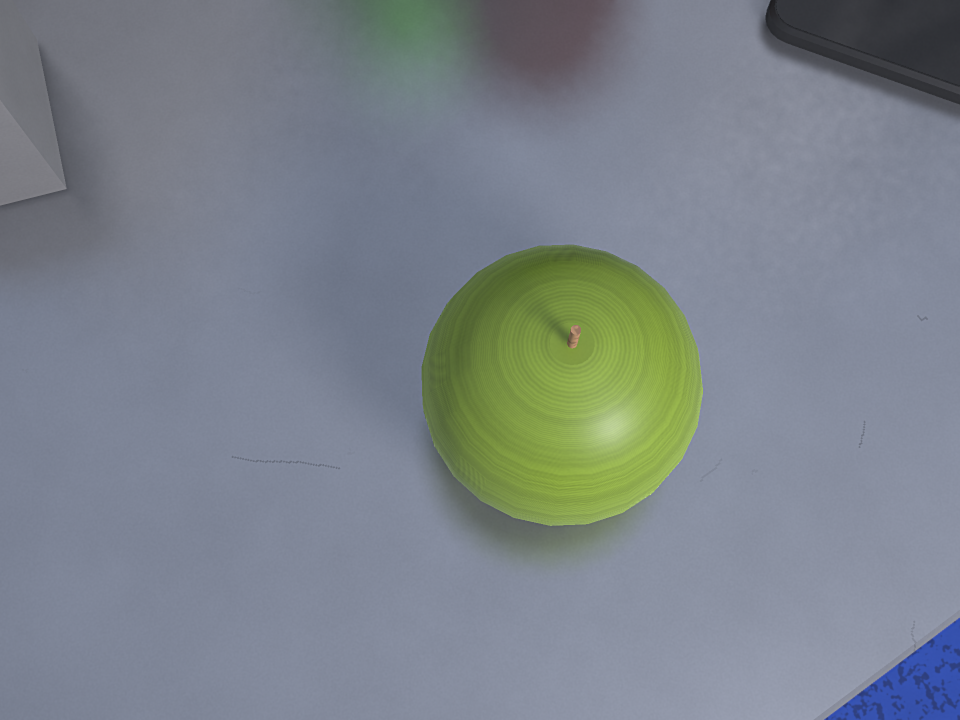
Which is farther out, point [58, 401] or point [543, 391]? point [58, 401]
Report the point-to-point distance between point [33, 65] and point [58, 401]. 0.112 m
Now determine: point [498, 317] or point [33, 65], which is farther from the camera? point [33, 65]
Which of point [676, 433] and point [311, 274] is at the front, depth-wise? point [676, 433]
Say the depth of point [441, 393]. 0.291 m
